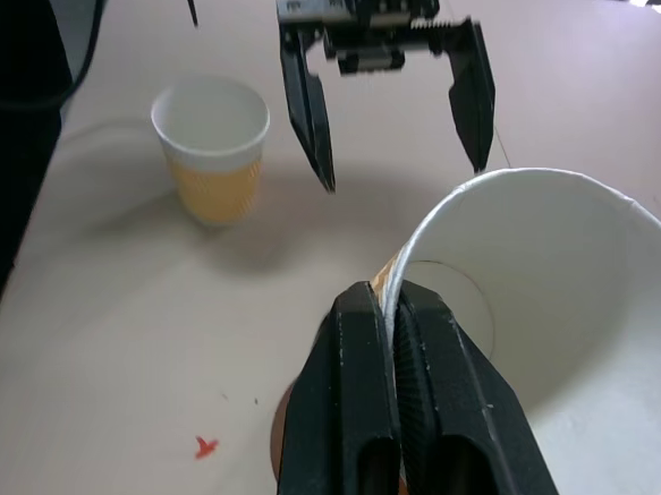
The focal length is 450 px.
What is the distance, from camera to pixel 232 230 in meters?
0.34

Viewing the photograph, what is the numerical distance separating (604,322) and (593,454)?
33mm

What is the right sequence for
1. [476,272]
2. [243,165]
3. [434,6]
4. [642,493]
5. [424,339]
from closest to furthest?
[424,339] → [642,493] → [476,272] → [434,6] → [243,165]

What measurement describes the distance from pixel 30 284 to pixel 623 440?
1.062 ft

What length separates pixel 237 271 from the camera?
0.32 metres

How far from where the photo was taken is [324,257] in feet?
1.10

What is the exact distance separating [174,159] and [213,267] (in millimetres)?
81

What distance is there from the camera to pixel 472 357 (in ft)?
0.22

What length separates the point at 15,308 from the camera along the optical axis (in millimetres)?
280

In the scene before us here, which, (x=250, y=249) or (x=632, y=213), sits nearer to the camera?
(x=632, y=213)

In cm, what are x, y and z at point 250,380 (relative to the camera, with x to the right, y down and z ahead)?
(-5.1, 8.4, 28.2)

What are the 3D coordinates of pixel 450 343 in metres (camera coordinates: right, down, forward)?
(0.019, 0.015, 0.069)

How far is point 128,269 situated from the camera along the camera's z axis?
1.005 feet

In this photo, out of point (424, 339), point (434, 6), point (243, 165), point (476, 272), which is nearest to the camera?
point (424, 339)

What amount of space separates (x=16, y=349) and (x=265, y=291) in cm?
15.5

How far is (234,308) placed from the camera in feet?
1.00

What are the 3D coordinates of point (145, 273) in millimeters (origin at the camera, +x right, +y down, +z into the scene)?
(-127, 18, 307)

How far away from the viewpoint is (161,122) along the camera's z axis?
0.29 meters

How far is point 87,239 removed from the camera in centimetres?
31.3

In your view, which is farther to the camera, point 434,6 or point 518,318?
point 434,6

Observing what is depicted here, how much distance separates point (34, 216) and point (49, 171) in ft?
0.14

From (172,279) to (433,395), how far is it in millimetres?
275

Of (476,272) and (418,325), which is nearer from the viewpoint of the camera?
(418,325)
